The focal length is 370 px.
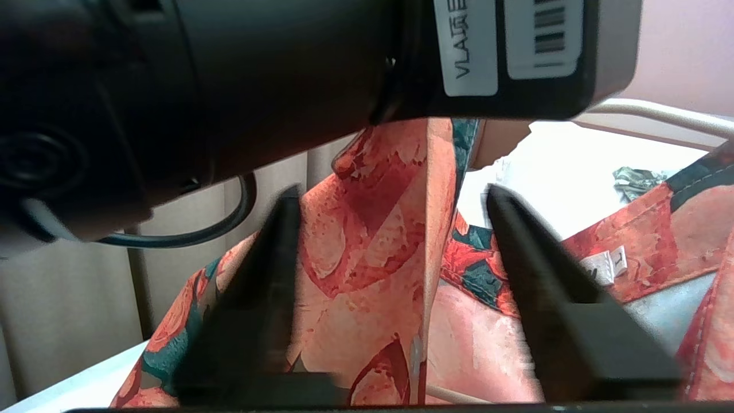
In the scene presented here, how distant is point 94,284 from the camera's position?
0.923 m

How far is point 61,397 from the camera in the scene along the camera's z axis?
0.500 metres

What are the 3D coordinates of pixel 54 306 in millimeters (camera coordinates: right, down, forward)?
(-742, 238, 863)

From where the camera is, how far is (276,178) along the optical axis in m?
1.144

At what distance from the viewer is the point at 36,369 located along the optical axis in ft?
2.778

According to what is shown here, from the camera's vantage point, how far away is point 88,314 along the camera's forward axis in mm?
908

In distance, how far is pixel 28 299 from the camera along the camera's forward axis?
32.79 inches

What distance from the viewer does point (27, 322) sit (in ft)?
2.735

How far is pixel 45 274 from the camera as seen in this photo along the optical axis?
85.2cm

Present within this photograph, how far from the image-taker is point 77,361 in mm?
888
